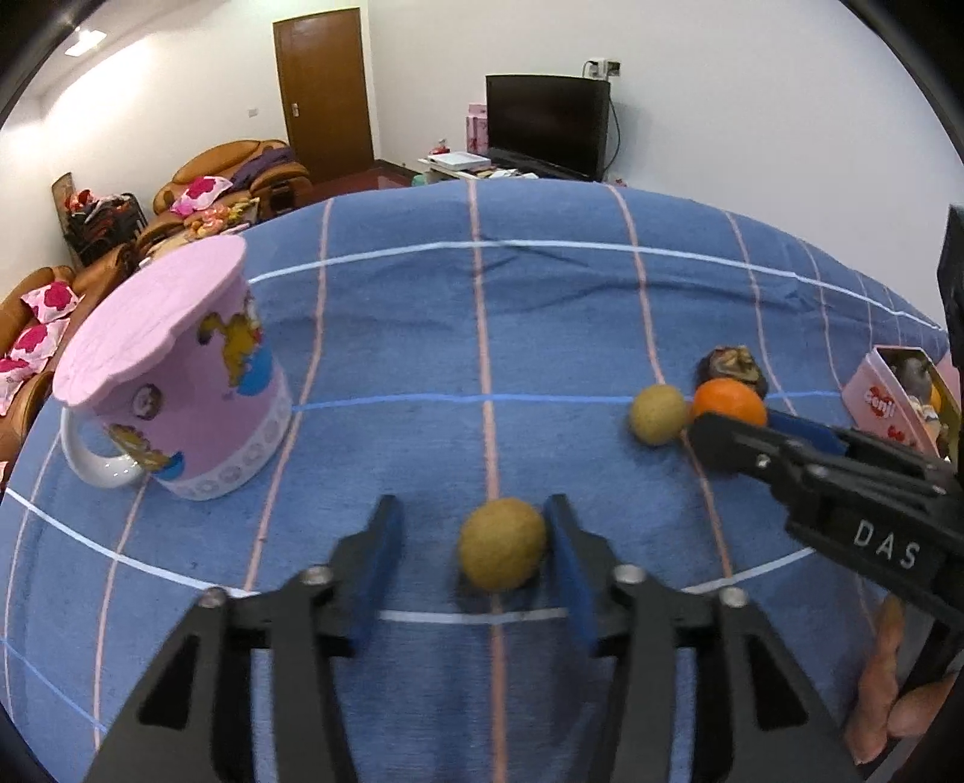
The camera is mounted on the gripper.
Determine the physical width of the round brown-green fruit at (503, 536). About 26 millimetres
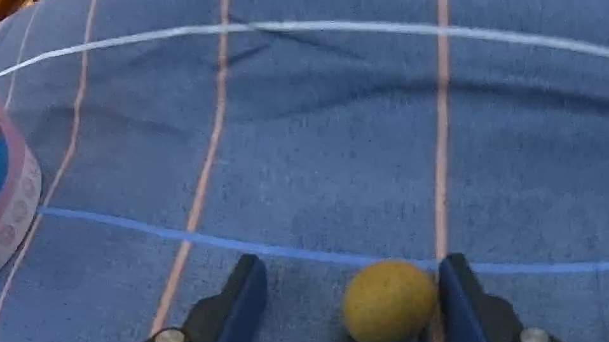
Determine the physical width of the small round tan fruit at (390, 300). About 27 millimetres
